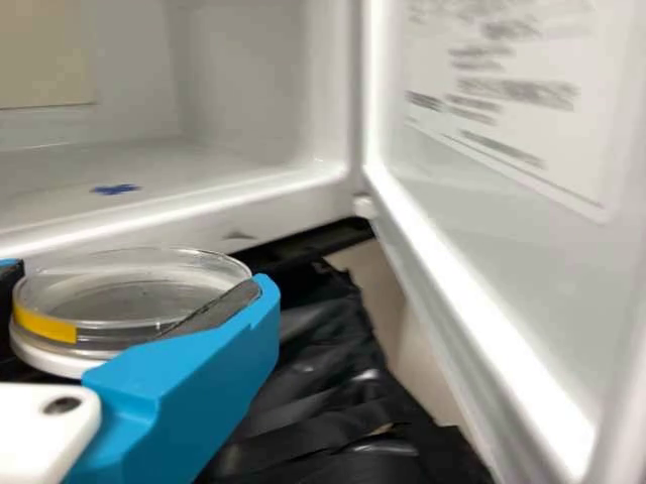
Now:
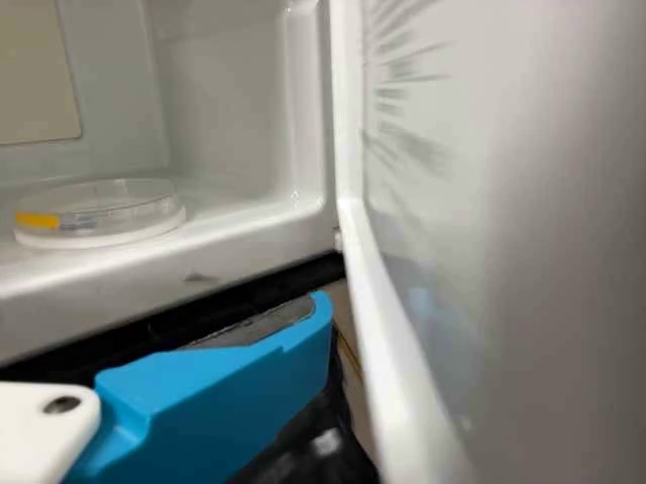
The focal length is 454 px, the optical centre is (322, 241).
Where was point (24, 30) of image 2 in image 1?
out of view
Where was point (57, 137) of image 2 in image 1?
[70, 103]
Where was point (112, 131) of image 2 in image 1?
[123, 98]
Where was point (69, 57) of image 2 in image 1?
[82, 22]
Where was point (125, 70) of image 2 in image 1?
[137, 36]
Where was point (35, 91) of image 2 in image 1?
[49, 55]
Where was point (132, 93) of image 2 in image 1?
[143, 60]
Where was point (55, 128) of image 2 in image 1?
[68, 94]
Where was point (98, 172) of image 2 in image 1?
[109, 140]
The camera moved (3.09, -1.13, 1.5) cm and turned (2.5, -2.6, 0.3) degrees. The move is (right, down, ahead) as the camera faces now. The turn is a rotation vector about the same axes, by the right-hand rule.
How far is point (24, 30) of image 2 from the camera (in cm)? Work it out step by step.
Same point in image 1: out of view, so can't triangulate
Depth by eye ≈ 38.9 cm
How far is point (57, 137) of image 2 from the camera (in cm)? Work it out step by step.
Same point in image 1: (70, 103)
Lens distortion: small
Without the rotation = (70, 103) rotated by (-2.5, 2.6, -0.3) degrees = (98, 129)
Disparity in x = 98 - 57 = 41 px
Pixels from centre = 98 - 322 = -224 px
Depth = (focal length · move right - pixels from centre · move ahead) / disparity = (454 · 3.09 - (-224) · 1.5) / 41 = (1402.86 - (-336)) / 41 = 1738.86 / 41 = 42.4 cm
